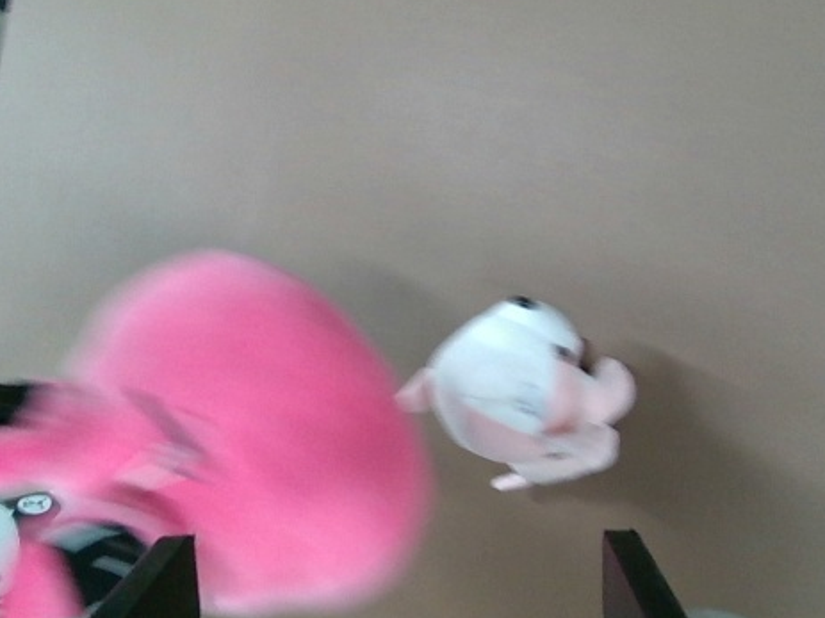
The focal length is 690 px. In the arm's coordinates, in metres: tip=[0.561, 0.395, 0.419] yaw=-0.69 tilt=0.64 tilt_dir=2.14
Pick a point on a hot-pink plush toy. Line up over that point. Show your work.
Hot-pink plush toy: pixel (166, 449)
Spot straight below the gripper: (755, 401)
Error right in the image ≈ -0.222 m
Error up in the image ≈ -0.007 m
Image right, in the arm's axes = (cos(yaw), sin(yaw)) = (cos(-0.69), sin(-0.69)) = (0.771, -0.637)
Image up, in the arm's axes = (-sin(yaw), cos(yaw)) = (0.637, 0.771)
Move = error right · image right + error up · image up = -0.222 · (0.771, -0.637) + (-0.007) · (0.637, 0.771) = (-0.176, 0.136) m
Target = tip + move = (0.561, 0.395) + (-0.176, 0.136) = (0.385, 0.531) m
Length of the move = √((-0.176)² + 0.136²) = 0.222 m
Lined up already (within 0.02 m)? 0.222 ≥ 0.02, so no
